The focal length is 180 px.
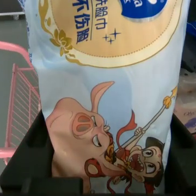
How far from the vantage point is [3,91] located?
1.515m

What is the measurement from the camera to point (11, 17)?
2.214 m

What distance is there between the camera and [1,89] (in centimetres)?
153.0

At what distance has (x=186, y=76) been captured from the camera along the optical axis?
28.73 inches

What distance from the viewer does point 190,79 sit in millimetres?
728

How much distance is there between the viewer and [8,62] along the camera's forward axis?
1.726 metres

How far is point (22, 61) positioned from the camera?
1.744 m

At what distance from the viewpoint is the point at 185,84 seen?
70.5 centimetres
